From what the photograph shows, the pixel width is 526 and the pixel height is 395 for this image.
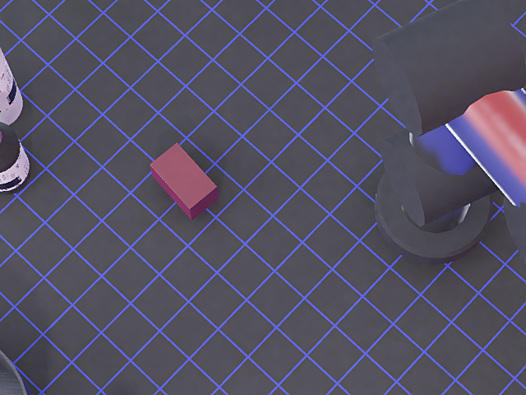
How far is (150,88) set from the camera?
1.682 meters

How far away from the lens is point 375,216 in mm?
1627

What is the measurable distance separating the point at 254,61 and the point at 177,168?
6.86 inches

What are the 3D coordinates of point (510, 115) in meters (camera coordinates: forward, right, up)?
(1.318, 0.225, 0.074)

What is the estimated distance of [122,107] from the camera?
1675 mm

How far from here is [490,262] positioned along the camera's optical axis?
5.296 ft

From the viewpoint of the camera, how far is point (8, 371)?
1577mm

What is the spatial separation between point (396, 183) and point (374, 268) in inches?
6.05

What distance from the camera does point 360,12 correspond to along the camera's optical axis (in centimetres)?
171.0

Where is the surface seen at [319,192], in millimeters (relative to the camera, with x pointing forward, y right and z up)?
(1641, 64, 6)

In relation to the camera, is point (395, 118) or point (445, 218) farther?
point (395, 118)

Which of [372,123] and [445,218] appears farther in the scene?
[372,123]

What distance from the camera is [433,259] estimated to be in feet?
5.220

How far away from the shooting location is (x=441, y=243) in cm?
158.5

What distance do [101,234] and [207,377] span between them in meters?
0.202

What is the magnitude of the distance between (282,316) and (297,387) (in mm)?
80

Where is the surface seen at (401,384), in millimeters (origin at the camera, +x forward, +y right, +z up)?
(1573, 150, -203)

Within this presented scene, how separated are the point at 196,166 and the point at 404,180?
265 millimetres

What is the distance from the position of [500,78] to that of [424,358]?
0.401 meters

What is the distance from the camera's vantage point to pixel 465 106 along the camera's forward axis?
51.41 inches
